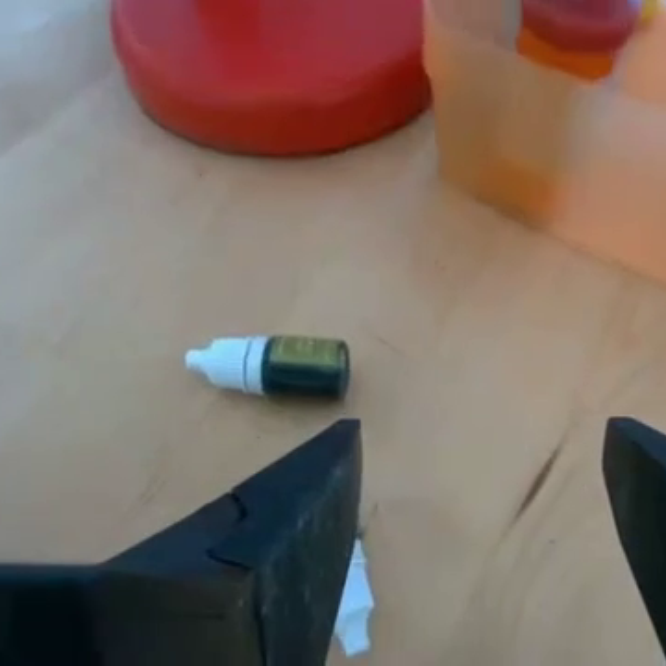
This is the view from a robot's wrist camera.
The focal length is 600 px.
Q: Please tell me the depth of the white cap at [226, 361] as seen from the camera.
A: 0.18 m
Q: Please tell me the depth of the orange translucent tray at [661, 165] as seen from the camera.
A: 0.18 m
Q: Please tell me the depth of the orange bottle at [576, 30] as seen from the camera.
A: 0.19 m
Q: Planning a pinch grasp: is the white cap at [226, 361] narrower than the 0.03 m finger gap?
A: yes
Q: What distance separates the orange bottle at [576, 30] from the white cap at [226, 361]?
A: 0.15 m
